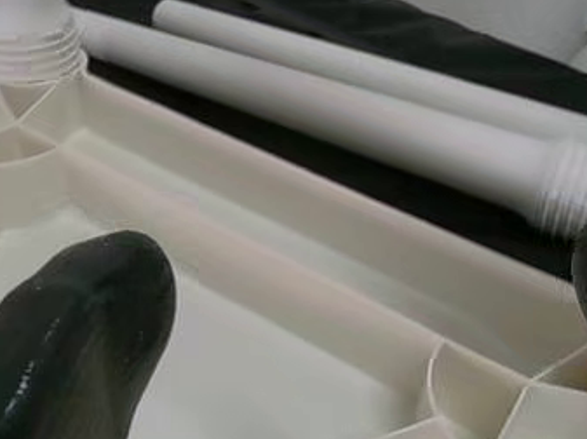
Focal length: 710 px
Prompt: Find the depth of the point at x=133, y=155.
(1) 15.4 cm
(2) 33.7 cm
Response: (2)

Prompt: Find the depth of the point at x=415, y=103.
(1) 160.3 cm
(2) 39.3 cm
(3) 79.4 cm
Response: (2)

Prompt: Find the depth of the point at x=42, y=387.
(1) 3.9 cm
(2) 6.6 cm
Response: (2)

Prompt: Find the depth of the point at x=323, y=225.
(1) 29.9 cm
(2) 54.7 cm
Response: (1)

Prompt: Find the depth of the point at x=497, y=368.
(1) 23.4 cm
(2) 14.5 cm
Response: (1)

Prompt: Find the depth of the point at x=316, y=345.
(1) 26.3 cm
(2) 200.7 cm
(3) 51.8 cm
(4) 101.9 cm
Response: (1)

